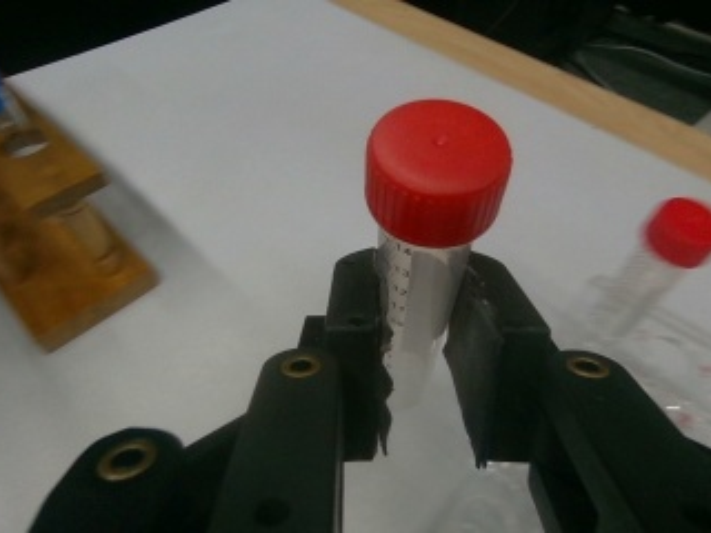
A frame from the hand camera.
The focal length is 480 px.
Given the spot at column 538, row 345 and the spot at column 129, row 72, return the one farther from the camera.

spot at column 129, row 72

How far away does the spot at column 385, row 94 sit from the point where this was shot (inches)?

16.4

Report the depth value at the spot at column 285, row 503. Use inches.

1.9

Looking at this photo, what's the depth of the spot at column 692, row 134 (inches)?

16.3

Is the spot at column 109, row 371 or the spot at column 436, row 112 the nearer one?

spot at column 436, row 112

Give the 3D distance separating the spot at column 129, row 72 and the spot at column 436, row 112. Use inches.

18.2

